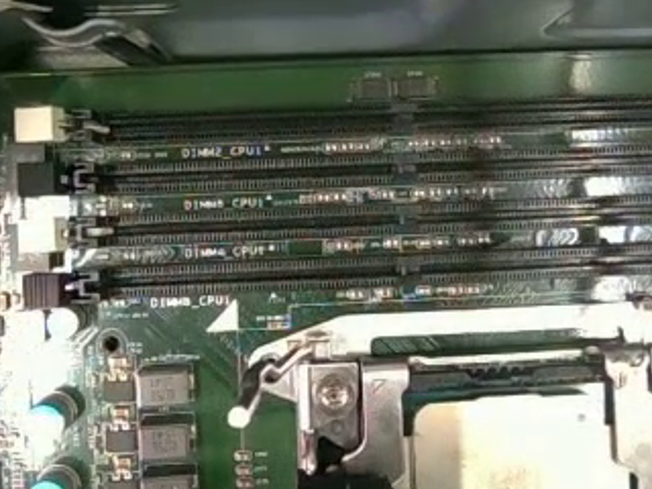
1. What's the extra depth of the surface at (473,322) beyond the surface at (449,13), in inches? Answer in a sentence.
From the viewpoint, the surface at (473,322) is farther than the surface at (449,13) by approximately 0.9 in.
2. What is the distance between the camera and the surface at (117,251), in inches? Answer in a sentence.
The surface at (117,251) appears at a camera distance of 6.4 in.
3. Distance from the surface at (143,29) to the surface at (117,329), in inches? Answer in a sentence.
As the crow flies, the surface at (117,329) to the surface at (143,29) is 2.4 in.
